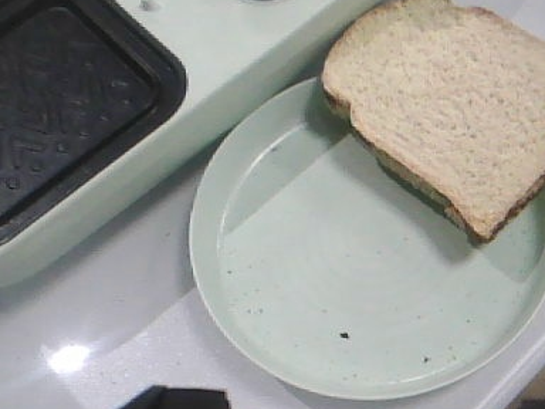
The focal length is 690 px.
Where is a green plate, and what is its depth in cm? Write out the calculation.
Position in the image: (341, 284)
Endpoints: (201, 186), (519, 329)
Size in pixels = √((519 − 201)² + (329 − 186)²) = 349 px
Actual size ≈ 17.6 cm
Distance = focal length × actual size ÷ size in pixels = 690 × 17.6 ÷ 349 = 34.8 cm
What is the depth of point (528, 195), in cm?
33.1
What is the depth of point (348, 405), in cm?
33.1
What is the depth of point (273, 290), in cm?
35.1
